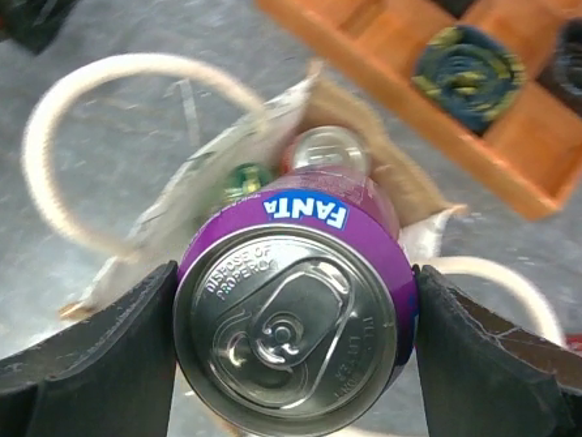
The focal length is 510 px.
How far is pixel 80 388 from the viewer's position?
75 mm

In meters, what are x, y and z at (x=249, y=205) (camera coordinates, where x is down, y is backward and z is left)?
(-0.003, -0.123, 0.010)

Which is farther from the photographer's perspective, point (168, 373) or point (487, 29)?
point (487, 29)

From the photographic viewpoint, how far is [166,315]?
0.397ft

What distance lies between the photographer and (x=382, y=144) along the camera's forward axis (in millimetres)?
328

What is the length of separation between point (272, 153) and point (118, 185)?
15.6 cm

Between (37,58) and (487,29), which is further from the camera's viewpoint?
(487,29)

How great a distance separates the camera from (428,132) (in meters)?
0.475

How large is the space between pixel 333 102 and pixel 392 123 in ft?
0.556

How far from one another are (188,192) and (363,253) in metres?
0.222

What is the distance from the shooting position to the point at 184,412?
0.415m

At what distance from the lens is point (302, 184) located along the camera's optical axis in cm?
13.9

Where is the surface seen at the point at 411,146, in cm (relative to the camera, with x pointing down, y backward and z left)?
(-6.9, -48.8, -11.6)

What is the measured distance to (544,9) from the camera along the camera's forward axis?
1.624ft

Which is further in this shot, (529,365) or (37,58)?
(37,58)

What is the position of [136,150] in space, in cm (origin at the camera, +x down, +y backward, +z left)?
(-6.1, -46.1, 13.8)

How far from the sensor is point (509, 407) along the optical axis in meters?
0.075

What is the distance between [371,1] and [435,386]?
45.7 cm

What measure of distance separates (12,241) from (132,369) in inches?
15.46

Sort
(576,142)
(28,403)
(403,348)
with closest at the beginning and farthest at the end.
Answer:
(28,403), (403,348), (576,142)

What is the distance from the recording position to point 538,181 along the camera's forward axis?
0.489m

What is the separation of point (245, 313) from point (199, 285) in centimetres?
1.3

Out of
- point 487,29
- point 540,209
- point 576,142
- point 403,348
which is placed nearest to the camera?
point 403,348
